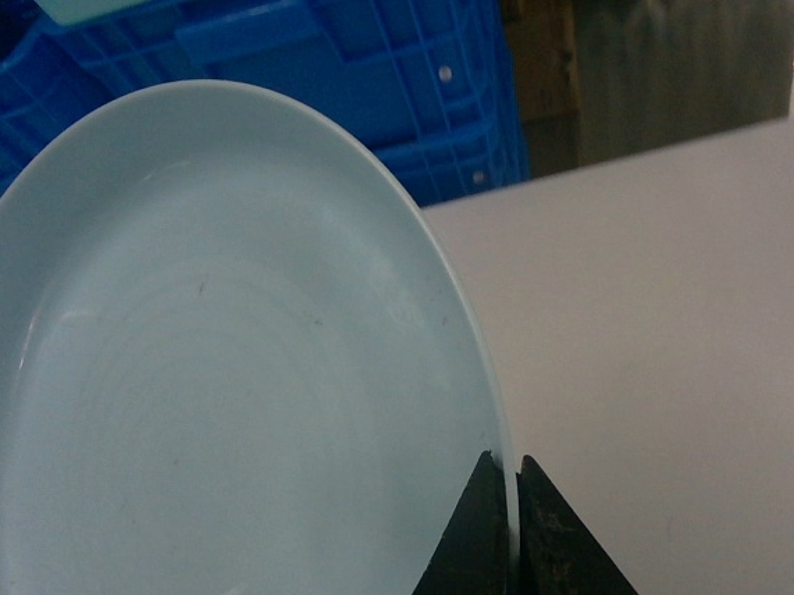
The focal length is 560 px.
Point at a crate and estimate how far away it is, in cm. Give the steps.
Location: (399, 70)
Endpoints: (89, 73), (494, 73)
Apparent size = 494 - 89 = 405 px
True size ~ 33.0 cm
Depth = focal length * true size / apparent size = 560 * 33.0 / 405 = 45.6 cm
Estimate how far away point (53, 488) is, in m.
0.155
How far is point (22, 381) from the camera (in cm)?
16.1
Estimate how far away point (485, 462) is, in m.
0.089
